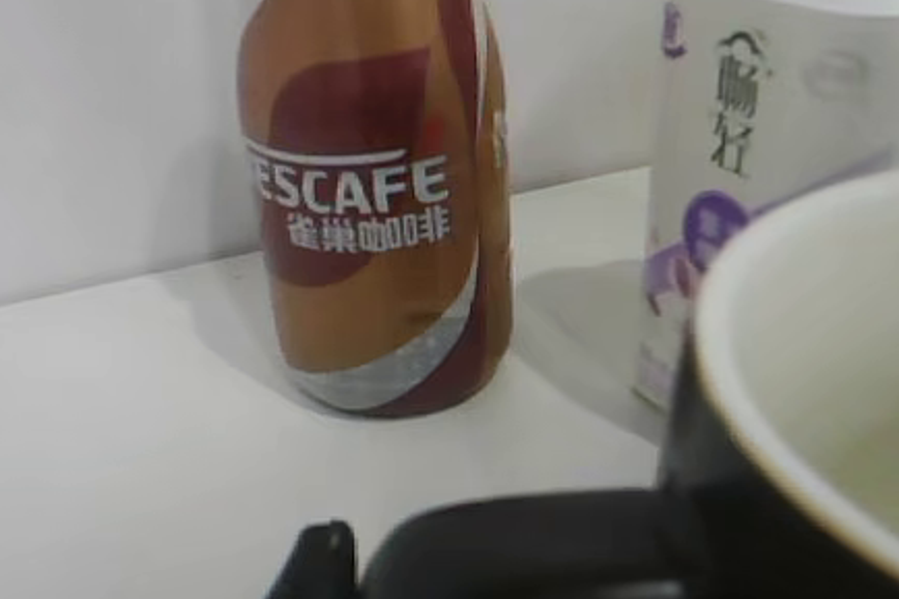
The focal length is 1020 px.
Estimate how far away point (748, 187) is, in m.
0.175
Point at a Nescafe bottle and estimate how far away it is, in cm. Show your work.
Location: (371, 160)
Opposite edges: (246, 148), (503, 135)
Size in pixels = √((503 − 246)² + (148 − 135)²) = 257 px
Physical size ≈ 5.3 cm
Depth = focal length × physical size ÷ size in pixels = 1020 × 5.3 ÷ 257 = 21.0 cm
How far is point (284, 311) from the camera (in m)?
0.225
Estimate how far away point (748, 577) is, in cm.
7.8
